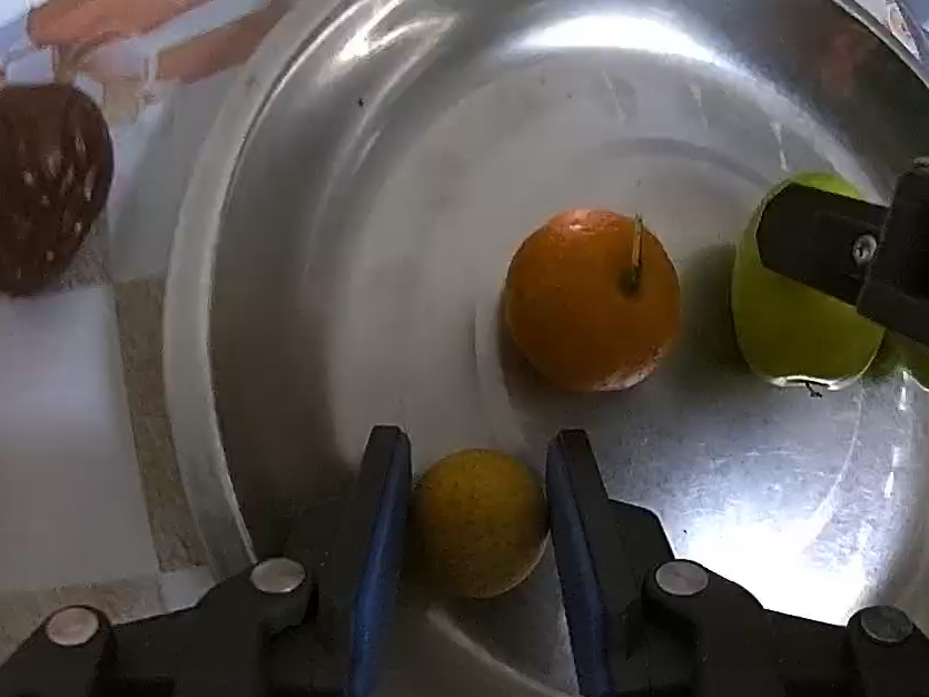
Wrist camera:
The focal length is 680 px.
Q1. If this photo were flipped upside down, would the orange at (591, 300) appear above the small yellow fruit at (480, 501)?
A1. No

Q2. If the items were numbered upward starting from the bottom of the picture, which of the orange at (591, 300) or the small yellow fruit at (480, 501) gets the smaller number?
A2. The small yellow fruit

